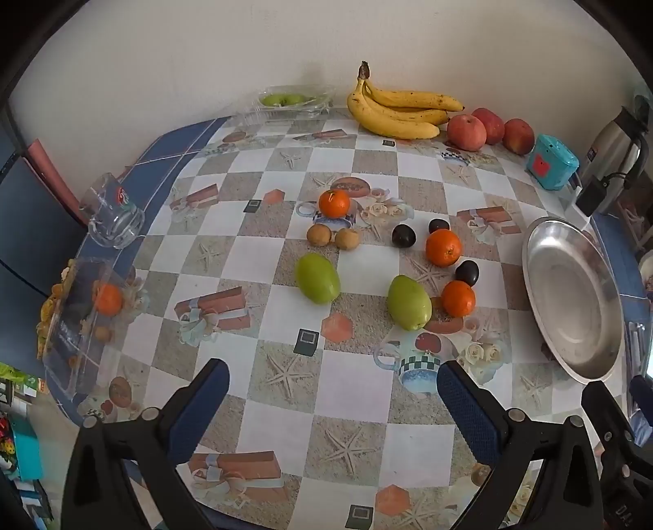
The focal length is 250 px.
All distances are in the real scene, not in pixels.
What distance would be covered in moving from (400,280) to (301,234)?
0.13m

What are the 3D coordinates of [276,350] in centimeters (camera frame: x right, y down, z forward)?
(-5.1, 6.1, 23.1)

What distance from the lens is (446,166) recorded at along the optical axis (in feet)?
1.07

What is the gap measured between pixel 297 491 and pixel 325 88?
63.2 centimetres

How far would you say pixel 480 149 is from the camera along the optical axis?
1.169 ft

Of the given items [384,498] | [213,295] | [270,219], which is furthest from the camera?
[270,219]

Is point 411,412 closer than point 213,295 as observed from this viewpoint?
Yes

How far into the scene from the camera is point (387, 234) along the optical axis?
0.923 feet

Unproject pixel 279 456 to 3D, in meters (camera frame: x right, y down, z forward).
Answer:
(-0.046, 0.152, 0.184)

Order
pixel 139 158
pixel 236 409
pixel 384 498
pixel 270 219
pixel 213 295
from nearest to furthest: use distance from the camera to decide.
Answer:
pixel 384 498 < pixel 236 409 < pixel 213 295 < pixel 270 219 < pixel 139 158

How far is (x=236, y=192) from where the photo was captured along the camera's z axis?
1.094ft

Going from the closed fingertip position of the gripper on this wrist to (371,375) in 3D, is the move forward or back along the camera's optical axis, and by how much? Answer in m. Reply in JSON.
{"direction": "forward", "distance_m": 0.084}

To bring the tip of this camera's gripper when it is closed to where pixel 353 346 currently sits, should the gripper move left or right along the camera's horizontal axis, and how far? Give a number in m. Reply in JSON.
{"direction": "right", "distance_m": 0.021}

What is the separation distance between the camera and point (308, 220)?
11.77 inches

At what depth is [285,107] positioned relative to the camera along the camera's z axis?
0.35 metres

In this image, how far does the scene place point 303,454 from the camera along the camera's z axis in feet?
0.61

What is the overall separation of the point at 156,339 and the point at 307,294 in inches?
7.68

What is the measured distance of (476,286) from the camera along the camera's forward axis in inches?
9.63

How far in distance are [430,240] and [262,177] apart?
0.840 ft

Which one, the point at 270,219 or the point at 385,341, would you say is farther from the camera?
the point at 270,219

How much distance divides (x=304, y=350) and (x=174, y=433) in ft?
0.56

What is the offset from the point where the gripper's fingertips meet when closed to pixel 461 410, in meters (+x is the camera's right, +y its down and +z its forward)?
(0.054, 0.016, -0.047)

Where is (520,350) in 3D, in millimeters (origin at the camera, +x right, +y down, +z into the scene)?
(204, 69, 208)

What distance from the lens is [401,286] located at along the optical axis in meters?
0.22

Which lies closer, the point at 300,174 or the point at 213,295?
the point at 213,295

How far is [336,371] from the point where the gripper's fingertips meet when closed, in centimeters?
9.7

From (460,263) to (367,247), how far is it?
0.11 metres
